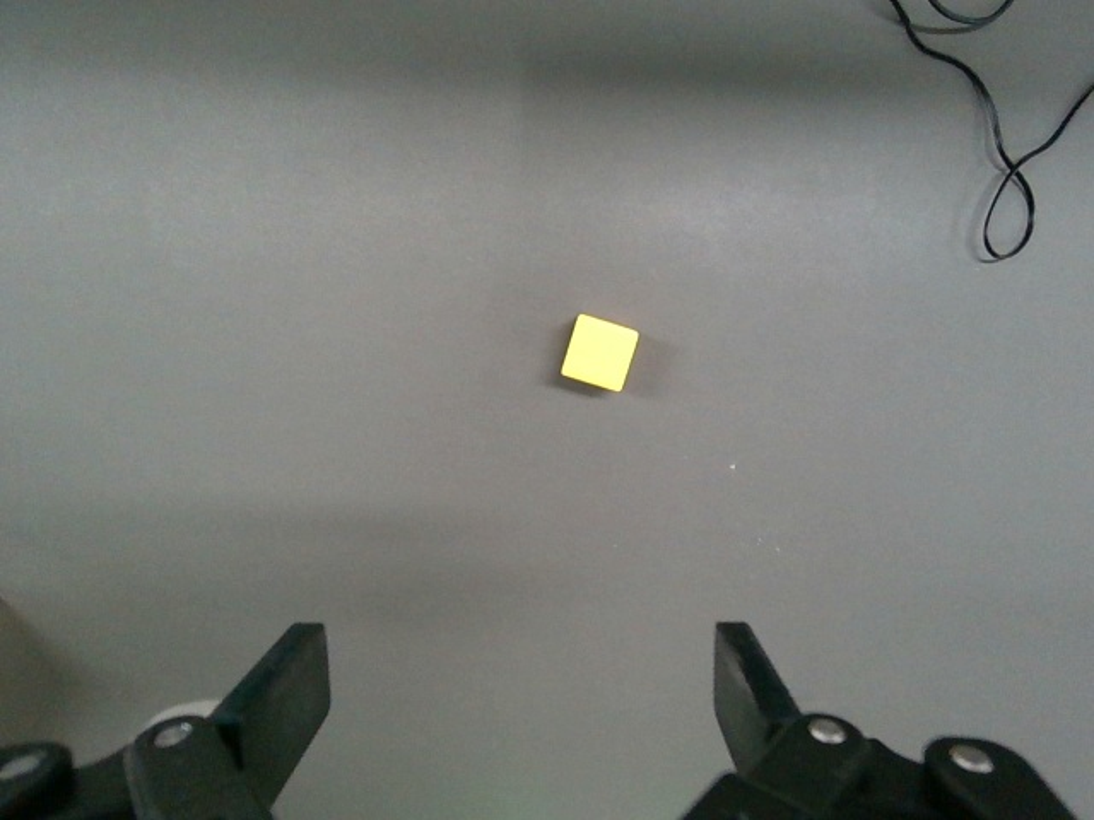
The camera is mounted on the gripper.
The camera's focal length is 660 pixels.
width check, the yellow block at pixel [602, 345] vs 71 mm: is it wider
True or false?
False
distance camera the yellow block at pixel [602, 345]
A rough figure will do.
20 in
